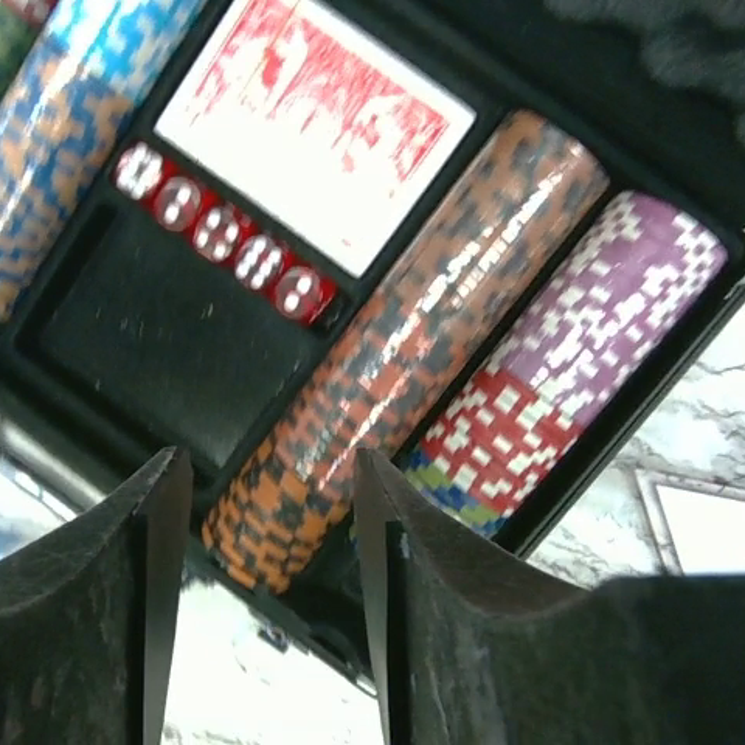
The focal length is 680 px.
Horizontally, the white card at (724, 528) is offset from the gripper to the right.
